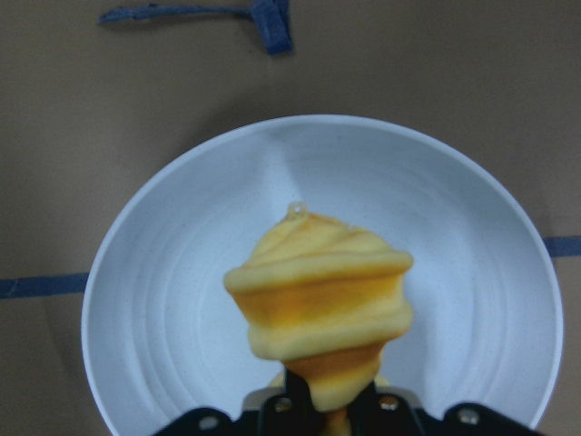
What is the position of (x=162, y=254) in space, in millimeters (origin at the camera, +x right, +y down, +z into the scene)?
(-58, 17, 182)

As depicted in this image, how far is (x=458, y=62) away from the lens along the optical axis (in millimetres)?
172

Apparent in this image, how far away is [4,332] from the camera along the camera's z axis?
20.7 cm

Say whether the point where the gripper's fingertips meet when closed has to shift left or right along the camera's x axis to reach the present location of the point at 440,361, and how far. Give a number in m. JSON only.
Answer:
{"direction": "right", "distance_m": 0.058}

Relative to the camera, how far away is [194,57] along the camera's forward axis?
0.568 ft

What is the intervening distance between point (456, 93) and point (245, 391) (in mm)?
168

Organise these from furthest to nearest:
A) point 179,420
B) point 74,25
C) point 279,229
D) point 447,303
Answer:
1. point 447,303
2. point 74,25
3. point 279,229
4. point 179,420

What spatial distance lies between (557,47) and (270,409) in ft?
0.58

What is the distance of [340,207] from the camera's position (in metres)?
0.18

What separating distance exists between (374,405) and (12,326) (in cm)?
18.5

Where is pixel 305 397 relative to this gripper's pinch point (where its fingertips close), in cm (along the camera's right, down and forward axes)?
(-0.8, -0.8, -4.1)

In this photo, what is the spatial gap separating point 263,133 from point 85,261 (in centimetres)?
10.8

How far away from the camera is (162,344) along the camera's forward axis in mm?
194

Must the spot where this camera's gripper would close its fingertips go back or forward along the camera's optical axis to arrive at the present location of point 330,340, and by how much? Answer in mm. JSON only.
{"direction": "back", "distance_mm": 41}

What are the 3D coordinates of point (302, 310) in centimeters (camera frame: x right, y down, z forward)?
(0.2, 2.7, 11.9)

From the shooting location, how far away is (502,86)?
0.572 feet

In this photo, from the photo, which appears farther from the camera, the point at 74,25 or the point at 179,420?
the point at 74,25

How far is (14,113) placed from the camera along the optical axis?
0.18 meters

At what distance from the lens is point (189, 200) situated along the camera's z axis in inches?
6.83

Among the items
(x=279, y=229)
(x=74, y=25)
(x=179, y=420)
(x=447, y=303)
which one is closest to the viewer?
(x=179, y=420)

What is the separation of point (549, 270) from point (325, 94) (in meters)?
0.12

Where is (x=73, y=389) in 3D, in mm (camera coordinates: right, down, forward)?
(-114, 89, 214)

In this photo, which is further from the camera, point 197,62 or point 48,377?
point 48,377

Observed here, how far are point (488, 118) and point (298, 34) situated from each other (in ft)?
0.29

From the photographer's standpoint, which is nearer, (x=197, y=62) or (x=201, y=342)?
(x=197, y=62)

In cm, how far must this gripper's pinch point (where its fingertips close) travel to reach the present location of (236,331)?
5.6

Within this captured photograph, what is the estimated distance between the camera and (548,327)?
17.3 cm
